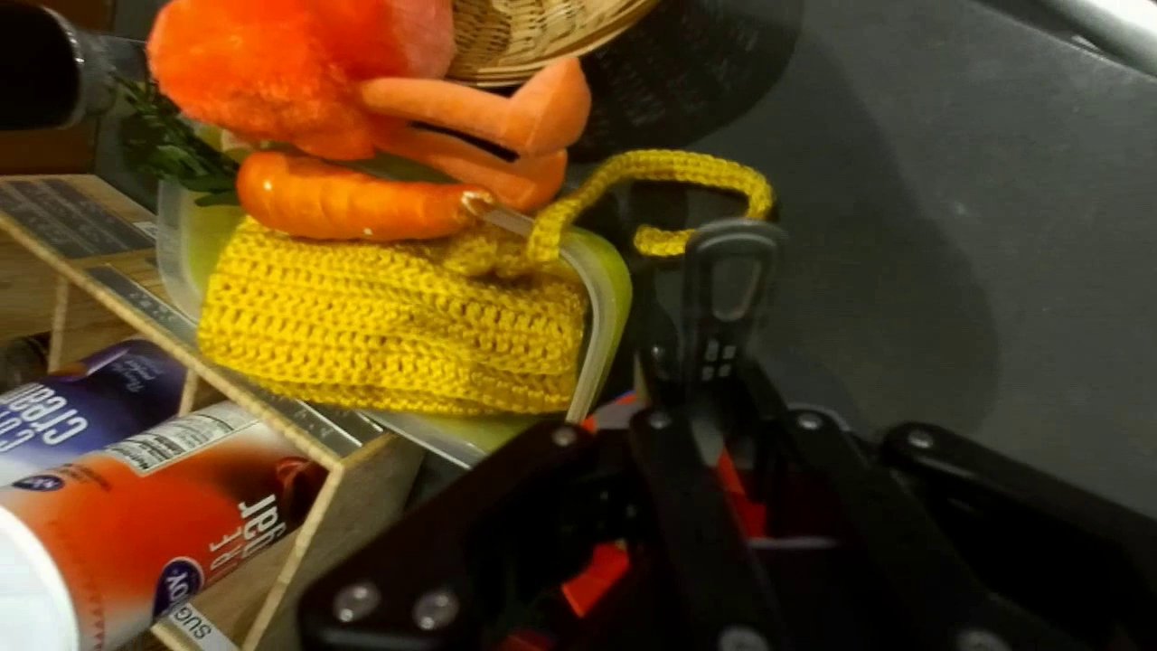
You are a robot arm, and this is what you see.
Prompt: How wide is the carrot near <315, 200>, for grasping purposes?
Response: About 2.6 centimetres

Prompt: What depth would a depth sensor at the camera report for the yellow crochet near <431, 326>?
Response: About 28.6 centimetres

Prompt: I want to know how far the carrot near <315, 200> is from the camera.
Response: About 26.6 centimetres

